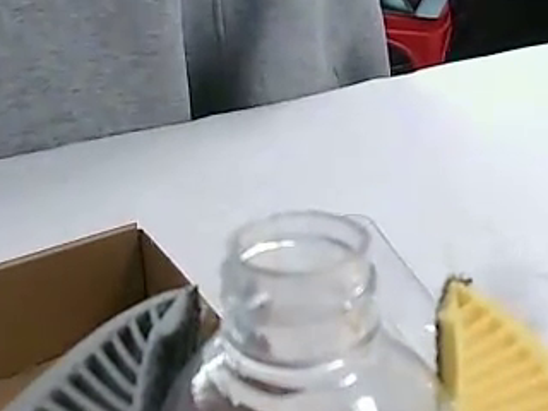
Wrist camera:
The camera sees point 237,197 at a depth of 16.9 inches.
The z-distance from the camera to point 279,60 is 21.4 inches.
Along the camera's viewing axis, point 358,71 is 23.1 inches out.
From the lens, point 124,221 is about 16.2 inches away.
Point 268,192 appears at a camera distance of 17.1 inches.
